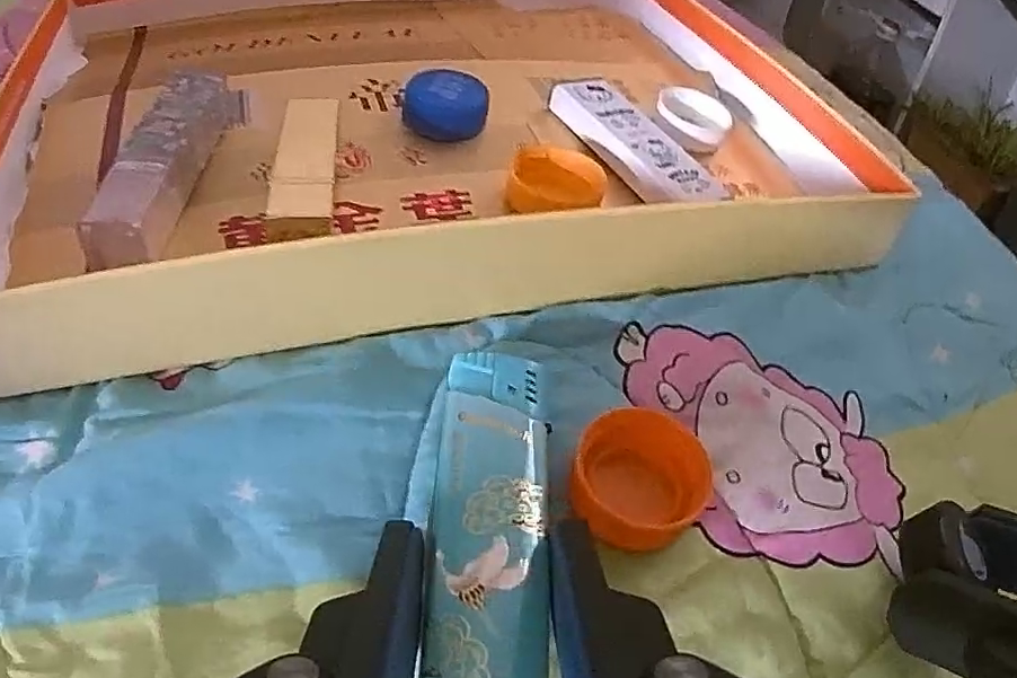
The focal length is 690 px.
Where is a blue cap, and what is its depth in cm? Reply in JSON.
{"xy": [444, 103], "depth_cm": 21.9}
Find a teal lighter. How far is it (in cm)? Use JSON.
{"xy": [487, 568], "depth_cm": 11.4}
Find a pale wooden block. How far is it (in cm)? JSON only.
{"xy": [304, 161], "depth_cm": 18.1}
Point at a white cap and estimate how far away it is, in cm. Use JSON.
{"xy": [695, 119], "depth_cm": 25.0}
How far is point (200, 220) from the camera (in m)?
0.187
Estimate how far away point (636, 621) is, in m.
0.092
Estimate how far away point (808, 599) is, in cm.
13.6
